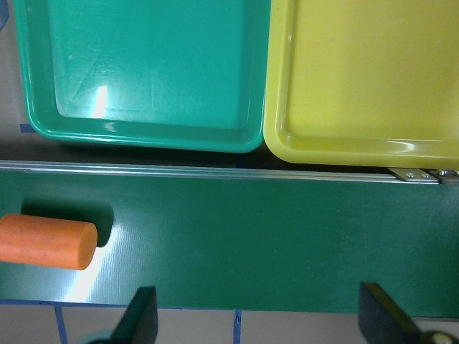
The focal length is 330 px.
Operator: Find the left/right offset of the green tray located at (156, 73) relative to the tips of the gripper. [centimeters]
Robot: Left by 9.0 centimeters.
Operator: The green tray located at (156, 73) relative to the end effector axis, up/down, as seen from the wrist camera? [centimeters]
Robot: Up by 13.9 centimeters.
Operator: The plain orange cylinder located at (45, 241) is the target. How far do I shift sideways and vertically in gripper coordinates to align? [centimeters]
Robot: Left by 18.0 centimeters; down by 2.1 centimeters.
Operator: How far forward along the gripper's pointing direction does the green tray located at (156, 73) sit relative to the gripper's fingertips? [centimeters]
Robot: 20.6 centimeters.
